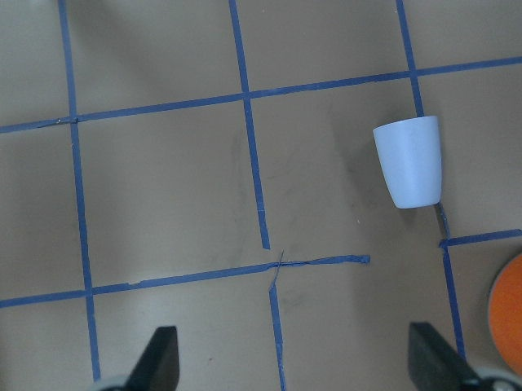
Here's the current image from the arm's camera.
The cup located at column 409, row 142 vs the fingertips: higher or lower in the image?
Higher.

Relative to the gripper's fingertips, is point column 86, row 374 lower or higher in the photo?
Lower.

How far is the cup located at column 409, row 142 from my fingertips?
14.0 inches.

